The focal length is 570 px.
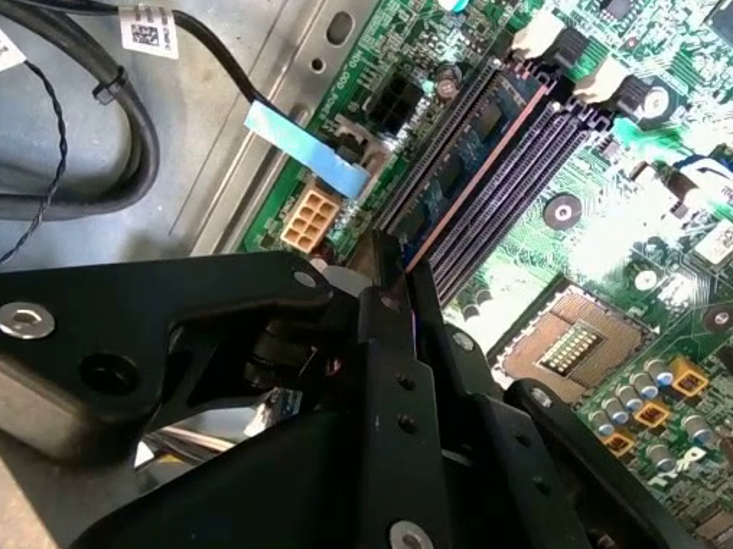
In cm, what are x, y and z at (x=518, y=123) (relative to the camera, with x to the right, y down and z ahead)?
(4.2, -4.2, 15.8)

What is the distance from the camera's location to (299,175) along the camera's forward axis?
0.171 meters

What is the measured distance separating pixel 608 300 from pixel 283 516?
0.159 meters

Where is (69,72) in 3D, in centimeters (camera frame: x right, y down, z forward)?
(-8.6, -5.9, 16.6)

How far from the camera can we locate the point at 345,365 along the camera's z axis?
0.104 m

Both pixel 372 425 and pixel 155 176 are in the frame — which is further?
pixel 155 176

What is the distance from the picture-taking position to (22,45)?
157 millimetres

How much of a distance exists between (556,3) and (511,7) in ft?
0.038

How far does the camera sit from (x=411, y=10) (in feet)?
0.491

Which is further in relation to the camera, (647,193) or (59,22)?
(647,193)

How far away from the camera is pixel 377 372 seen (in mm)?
91

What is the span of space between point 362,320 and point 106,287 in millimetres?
48

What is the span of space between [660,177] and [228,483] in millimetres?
158

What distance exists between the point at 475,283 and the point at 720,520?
6.68 inches

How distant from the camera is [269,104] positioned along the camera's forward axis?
150mm

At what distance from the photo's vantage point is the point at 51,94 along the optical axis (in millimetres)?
155

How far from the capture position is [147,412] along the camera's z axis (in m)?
0.067

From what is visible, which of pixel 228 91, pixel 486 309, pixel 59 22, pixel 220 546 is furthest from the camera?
pixel 486 309

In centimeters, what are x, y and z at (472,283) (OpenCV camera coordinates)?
(3.5, 0.3, 19.0)

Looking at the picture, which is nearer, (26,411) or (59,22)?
(26,411)

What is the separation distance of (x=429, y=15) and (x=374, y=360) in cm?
10.1

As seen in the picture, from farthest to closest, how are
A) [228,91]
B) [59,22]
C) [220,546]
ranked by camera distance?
[228,91] → [59,22] → [220,546]

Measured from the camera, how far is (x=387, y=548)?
0.061 m
